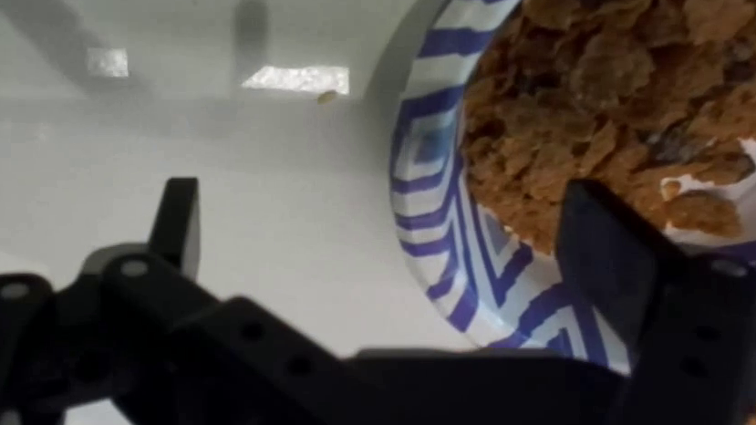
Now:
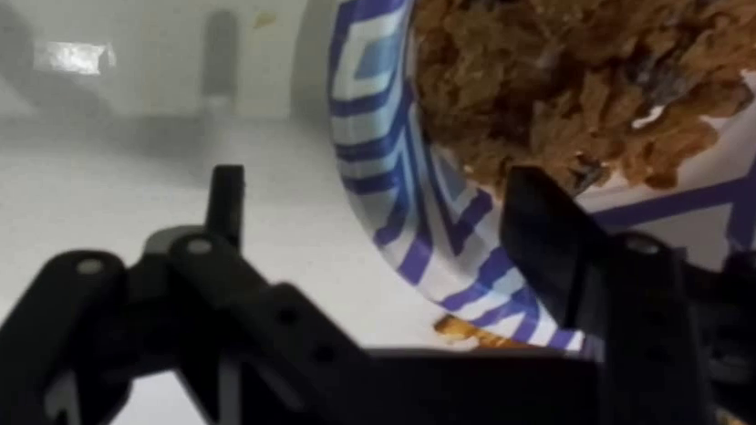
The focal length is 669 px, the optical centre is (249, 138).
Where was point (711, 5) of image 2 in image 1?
[736, 88]
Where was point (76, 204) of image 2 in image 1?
hidden
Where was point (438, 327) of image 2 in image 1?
hidden
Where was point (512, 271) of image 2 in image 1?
[550, 320]
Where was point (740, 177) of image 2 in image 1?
out of view
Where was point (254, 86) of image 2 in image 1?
[321, 151]
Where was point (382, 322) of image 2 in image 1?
hidden
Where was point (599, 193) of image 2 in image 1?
hidden
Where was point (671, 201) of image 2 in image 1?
hidden
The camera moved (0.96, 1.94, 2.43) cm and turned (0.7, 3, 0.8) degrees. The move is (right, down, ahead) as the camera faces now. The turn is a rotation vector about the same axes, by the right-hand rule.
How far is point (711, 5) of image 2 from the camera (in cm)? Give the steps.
Same point in image 1: (736, 88)
Lens distortion: small
With the camera's turn undone = (736, 88) rotated by (-0.7, -3, -0.8) degrees = (683, 92)
Parallax in y = 92 − 5 = 87 px
Pixels from centre = 92 − 138 = -46 px
Depth = (focal length × move down − pixels from centre × move ahead) ÷ parallax = (669 × 1.94 − (-46) × 2.43) ÷ 87 = (1297.86 − (-111.78)) ÷ 87 = 1409.64 ÷ 87 = 16.2 cm
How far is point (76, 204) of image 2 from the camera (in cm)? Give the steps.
Same point in image 1: hidden, so can't triangulate
Depth ≈ 18.0 cm
